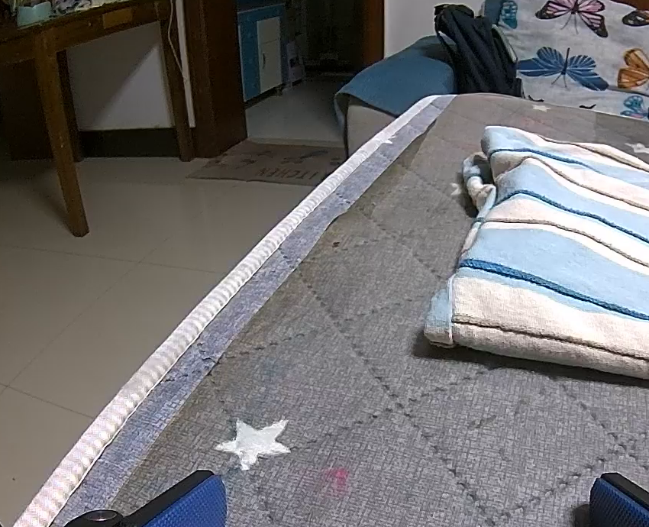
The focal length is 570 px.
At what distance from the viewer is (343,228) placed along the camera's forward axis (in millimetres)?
297

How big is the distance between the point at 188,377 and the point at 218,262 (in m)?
1.486

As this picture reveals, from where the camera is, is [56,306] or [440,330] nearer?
[440,330]

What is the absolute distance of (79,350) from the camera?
1.343m

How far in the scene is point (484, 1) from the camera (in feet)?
5.961

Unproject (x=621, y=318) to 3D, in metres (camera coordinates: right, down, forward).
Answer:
(0.107, 0.018, 0.187)

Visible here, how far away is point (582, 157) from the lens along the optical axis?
0.300 metres

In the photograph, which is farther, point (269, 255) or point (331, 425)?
point (269, 255)

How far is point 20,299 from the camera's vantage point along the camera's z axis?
1588 millimetres

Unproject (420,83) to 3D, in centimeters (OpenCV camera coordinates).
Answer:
(20.8, -41.9, 126.2)

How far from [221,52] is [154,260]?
46.12 inches

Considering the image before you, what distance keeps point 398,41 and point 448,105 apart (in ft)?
5.428

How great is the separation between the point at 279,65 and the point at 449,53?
2.128 meters

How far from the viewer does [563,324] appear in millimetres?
187

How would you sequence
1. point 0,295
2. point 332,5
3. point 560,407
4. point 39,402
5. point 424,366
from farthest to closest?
point 332,5
point 0,295
point 39,402
point 424,366
point 560,407

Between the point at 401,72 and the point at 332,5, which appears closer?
the point at 401,72

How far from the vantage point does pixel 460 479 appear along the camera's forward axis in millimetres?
154

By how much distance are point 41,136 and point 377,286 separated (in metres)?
3.003

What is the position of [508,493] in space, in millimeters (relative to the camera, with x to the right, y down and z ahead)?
(52, 65, 147)

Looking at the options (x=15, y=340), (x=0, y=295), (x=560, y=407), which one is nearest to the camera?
(x=560, y=407)

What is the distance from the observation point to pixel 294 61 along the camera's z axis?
344.5cm

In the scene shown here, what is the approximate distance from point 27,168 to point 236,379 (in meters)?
3.044

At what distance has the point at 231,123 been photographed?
2.612 metres
